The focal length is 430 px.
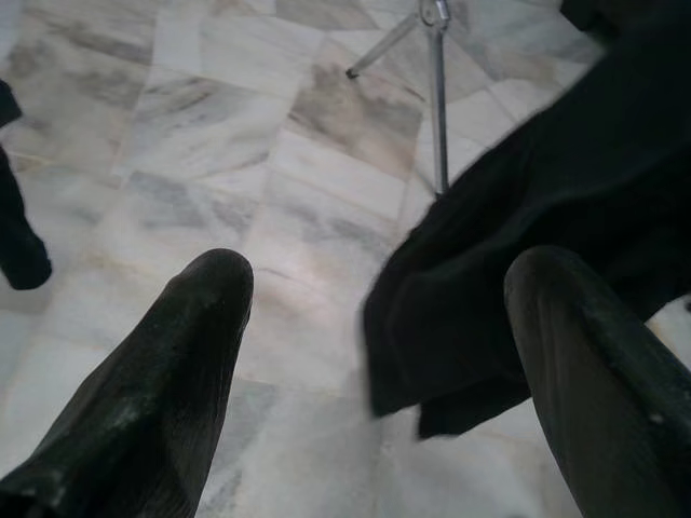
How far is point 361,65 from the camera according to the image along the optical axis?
1.004m

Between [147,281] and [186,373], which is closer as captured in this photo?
[186,373]

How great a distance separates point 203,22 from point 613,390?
4.157 ft

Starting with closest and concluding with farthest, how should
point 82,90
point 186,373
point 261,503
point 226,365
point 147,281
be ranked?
point 186,373 < point 226,365 < point 261,503 < point 147,281 < point 82,90

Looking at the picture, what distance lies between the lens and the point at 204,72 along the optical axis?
99.1cm

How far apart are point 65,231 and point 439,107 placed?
2.360 feet

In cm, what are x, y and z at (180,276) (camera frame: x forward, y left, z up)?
(8.4, 3.2, -0.3)

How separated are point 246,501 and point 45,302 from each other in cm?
45.0

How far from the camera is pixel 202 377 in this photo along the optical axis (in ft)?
0.226

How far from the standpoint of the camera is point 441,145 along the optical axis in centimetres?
84.0

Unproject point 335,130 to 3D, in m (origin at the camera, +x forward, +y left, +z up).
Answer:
(0.966, 0.024, 0.299)

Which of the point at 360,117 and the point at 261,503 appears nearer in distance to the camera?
the point at 261,503

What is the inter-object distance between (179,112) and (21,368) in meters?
0.570

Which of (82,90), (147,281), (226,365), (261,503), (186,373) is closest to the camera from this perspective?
(186,373)

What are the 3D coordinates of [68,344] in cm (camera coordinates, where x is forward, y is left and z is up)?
(66.4, 43.1, -12.7)

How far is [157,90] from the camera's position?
94.0cm

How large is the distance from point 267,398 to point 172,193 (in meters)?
0.429

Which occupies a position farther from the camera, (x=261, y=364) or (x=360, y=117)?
(x=360, y=117)

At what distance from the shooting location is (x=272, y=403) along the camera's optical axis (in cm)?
67.9

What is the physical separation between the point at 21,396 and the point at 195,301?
0.735 m

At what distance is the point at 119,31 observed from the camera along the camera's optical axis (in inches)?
39.93

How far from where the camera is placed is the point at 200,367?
0.222ft

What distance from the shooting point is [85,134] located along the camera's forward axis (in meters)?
0.854
